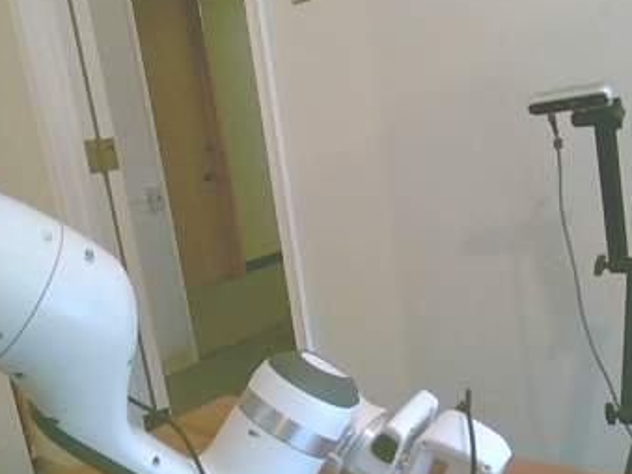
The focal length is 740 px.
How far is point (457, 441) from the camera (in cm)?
61.6
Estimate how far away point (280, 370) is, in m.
0.63
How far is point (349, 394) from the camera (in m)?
0.65
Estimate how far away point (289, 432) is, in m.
0.61
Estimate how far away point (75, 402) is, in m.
0.52
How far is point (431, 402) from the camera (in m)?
0.66
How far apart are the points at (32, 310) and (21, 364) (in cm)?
4.4
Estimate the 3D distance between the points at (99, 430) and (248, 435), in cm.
13.0
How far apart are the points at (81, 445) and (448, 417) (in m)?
0.30
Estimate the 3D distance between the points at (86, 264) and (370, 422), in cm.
30.9
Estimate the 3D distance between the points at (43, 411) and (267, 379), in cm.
18.2
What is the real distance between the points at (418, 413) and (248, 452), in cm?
15.1
